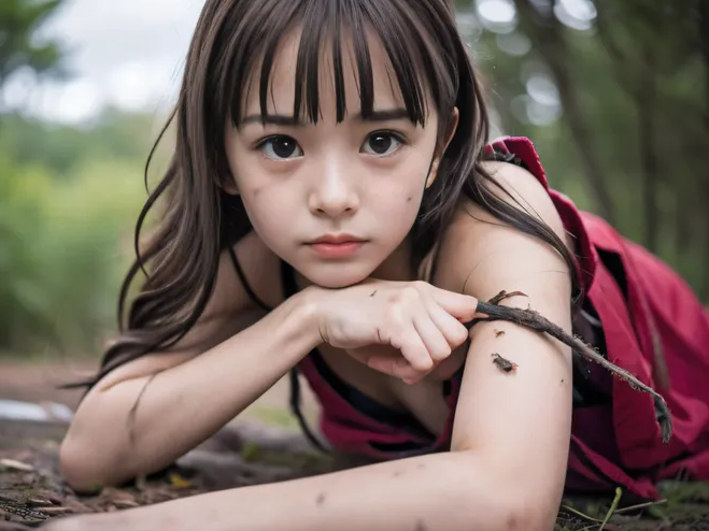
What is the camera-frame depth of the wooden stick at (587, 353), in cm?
50.0
